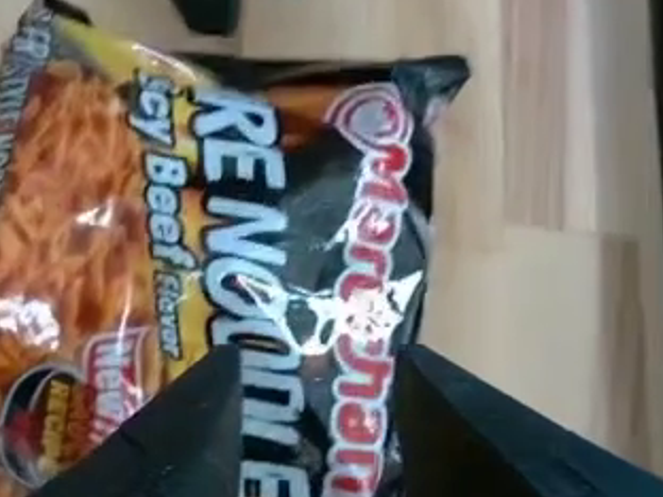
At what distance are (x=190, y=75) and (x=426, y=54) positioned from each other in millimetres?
89

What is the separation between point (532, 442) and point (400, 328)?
75 millimetres

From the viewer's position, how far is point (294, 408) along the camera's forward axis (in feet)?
0.463

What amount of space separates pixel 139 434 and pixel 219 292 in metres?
0.068

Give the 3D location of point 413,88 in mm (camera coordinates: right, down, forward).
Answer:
(18, -37, 165)

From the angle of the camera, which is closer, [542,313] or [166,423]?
[166,423]

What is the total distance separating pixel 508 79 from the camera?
0.220 metres

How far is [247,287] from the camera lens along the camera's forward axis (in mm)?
143

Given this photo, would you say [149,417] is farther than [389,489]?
No

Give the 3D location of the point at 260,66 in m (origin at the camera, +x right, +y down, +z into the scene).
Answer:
(-0.016, -0.040, 0.156)

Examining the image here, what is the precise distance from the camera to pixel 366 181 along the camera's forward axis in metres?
0.153

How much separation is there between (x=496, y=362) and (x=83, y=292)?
11.6 cm

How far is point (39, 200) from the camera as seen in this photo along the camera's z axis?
0.138 metres

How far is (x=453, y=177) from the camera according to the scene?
0.208 metres

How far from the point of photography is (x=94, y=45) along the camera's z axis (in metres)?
0.146

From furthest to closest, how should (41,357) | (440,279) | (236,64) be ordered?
(440,279) > (236,64) > (41,357)

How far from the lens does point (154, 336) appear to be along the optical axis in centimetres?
13.7

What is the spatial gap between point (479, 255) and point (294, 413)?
0.086 meters

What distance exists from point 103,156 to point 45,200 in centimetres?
1.5

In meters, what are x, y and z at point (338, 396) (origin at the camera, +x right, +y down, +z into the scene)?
(0.001, 0.030, 0.144)

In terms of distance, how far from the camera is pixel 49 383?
0.430 ft

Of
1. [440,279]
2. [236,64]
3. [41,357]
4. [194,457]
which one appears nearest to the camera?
[194,457]

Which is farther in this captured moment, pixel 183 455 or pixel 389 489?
pixel 389 489
